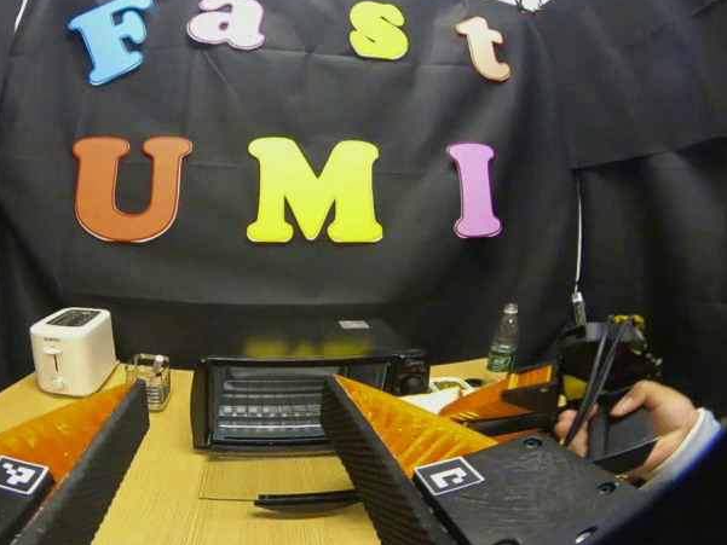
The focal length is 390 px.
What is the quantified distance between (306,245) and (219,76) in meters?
0.54

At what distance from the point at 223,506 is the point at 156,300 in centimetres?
57.6

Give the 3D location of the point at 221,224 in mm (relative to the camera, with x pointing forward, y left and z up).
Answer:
(825, 318, 123)

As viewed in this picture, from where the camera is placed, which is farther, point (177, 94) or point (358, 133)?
point (358, 133)

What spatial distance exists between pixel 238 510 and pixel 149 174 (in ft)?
2.64

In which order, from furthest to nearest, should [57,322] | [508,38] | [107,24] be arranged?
[508,38]
[107,24]
[57,322]

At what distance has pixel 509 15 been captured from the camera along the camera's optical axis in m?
1.02

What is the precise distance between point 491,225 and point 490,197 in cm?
8.4

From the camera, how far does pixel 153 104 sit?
2.460ft

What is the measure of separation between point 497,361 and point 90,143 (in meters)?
1.07

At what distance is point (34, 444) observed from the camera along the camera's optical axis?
71mm

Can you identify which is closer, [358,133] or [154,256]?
[154,256]

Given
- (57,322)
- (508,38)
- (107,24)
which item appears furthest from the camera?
(508,38)

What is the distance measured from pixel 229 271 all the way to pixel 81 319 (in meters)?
0.35

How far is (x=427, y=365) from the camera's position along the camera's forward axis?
522mm

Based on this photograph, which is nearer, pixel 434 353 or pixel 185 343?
pixel 185 343

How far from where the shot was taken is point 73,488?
0.06m

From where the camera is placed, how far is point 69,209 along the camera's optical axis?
69.9cm

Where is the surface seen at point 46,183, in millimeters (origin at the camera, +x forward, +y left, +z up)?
(665, 741, 227)

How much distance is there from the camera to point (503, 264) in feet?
3.44

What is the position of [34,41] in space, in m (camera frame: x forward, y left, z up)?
(0.570, 0.844, 0.710)

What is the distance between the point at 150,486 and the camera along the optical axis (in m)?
0.37

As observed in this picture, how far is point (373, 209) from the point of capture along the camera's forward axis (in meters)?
0.94
